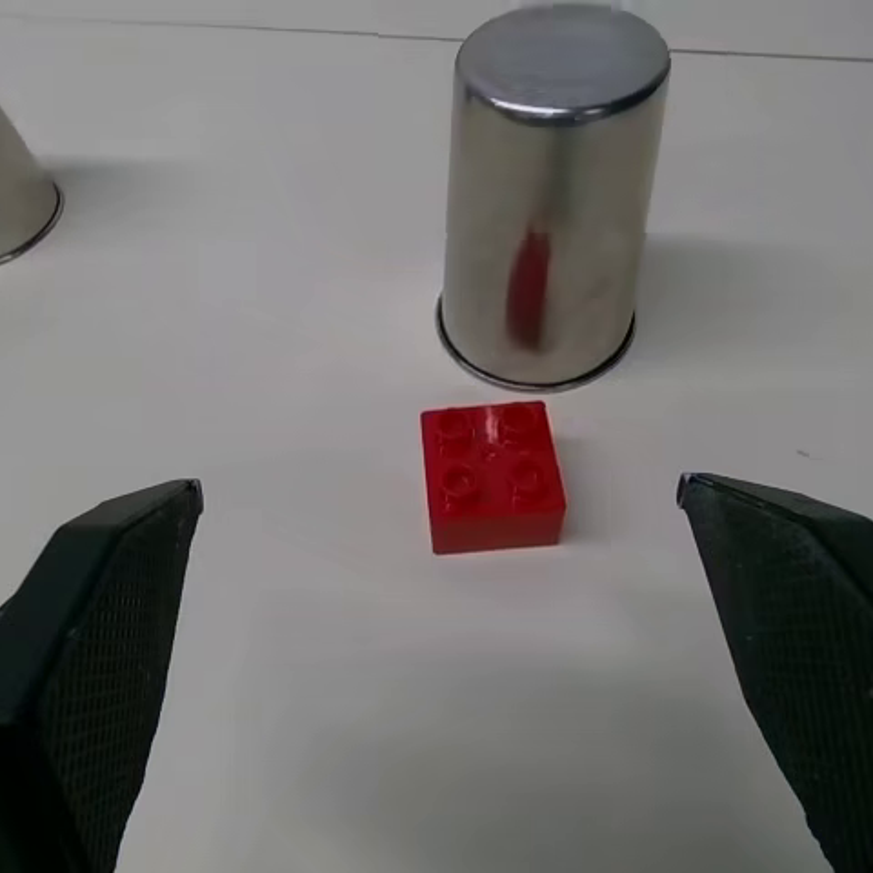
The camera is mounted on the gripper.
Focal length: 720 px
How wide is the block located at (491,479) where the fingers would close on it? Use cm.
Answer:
It measures about 3.1 cm.
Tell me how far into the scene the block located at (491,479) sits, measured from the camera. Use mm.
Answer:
Approximately 170 mm.
